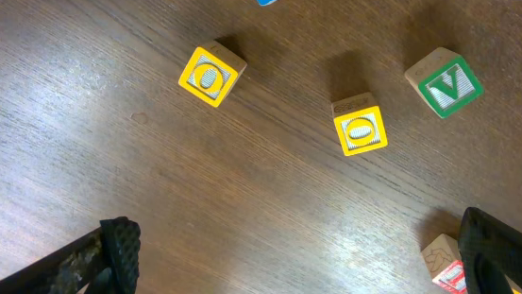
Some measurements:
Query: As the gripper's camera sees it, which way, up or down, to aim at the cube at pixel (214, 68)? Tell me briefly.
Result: Camera frame says up.
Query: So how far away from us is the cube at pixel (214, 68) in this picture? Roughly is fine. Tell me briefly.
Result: It's about 19 cm away.
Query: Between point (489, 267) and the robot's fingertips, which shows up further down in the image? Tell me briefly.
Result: In the image, point (489, 267) appears further down.
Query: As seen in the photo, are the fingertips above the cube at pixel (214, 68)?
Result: No.
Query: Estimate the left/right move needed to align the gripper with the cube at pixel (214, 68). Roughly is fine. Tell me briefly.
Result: For the cube at pixel (214, 68): 5 cm to the left.
